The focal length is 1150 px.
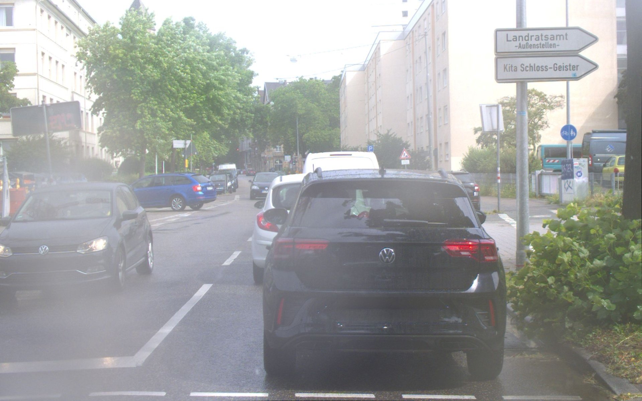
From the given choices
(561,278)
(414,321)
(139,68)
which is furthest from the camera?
(139,68)

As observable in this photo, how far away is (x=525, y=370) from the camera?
811 centimetres

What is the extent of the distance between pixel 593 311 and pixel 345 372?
104 inches

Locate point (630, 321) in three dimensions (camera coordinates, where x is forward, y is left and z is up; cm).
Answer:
(937, -255, -102)

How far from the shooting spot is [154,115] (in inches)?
2523

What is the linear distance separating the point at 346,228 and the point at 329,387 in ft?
3.59

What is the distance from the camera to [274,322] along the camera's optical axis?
789 cm

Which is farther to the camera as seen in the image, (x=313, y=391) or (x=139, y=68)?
(x=139, y=68)

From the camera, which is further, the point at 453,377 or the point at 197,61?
the point at 197,61

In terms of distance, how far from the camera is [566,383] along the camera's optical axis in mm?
9483

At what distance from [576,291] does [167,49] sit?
57.1 meters

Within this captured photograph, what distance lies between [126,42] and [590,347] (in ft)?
188

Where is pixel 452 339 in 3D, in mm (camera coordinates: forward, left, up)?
(7906, -924, -977)

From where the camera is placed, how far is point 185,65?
208ft

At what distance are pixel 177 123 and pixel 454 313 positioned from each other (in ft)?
186

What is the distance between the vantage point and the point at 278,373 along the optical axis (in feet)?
26.1

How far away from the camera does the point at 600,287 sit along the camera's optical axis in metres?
9.65

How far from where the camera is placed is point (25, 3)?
252 ft

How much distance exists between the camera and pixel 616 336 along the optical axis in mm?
9294

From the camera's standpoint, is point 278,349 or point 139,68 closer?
point 278,349

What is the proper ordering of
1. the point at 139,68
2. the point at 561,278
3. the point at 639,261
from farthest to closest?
the point at 139,68
the point at 561,278
the point at 639,261

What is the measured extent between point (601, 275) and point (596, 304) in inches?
10.1

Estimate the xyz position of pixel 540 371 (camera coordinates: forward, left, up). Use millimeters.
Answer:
(9638, -1863, -1462)
